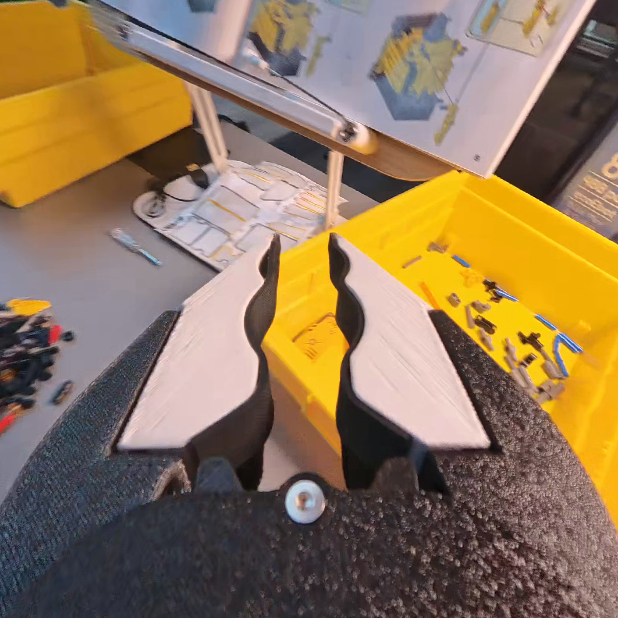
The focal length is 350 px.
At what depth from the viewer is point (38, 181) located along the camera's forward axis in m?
0.334

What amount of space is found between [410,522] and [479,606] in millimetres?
11

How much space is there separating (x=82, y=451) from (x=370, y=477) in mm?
189

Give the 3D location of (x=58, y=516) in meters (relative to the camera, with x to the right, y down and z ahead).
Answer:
(-0.038, 0.030, 0.057)

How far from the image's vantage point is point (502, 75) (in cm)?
17.0

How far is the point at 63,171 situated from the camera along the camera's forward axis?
35.2 cm

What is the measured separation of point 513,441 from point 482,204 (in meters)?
0.362

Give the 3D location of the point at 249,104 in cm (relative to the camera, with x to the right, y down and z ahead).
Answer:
(-4.4, -15.1, 24.1)

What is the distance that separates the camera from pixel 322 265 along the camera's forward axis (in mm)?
259

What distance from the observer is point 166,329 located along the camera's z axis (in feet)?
0.292

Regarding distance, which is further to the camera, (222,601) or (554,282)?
(554,282)

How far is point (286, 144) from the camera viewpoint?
2.148 ft

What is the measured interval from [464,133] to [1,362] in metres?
0.325

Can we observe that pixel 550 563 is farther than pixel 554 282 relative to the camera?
No

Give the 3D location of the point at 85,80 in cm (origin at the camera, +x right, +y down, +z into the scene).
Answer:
(-21.3, -21.9, 31.3)

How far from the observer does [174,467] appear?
6.3 cm

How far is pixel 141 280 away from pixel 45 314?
0.242 feet

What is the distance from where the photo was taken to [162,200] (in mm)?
370

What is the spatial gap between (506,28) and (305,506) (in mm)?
226

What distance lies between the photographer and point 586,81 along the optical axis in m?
2.154
